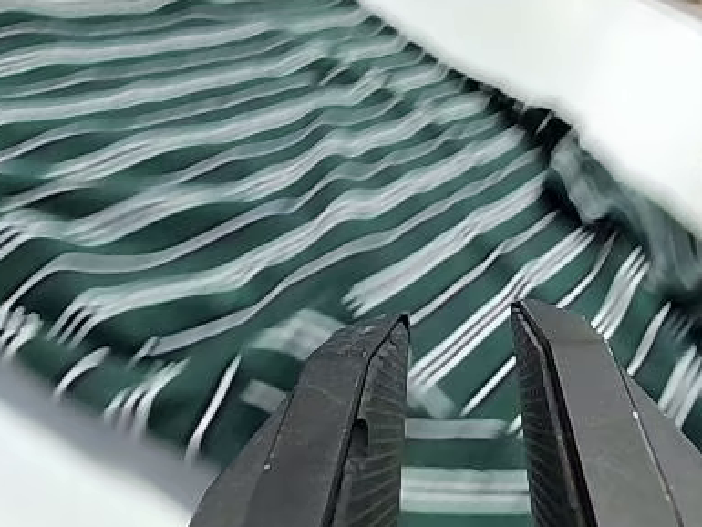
checking depth order, the spot at (66, 61) or the spot at (165, 476) nearer the camera? Weighing the spot at (66, 61) against the spot at (165, 476) for camera distance, the nearer is the spot at (165, 476).
Guess how far the spot at (77, 418) is from the lens. The spot at (77, 418) has a depth from the camera of 162 millimeters.
Guess how far the spot at (509, 104) is from the lens. Along the camera's viewing axis, the spot at (509, 104) is 386 millimeters out.
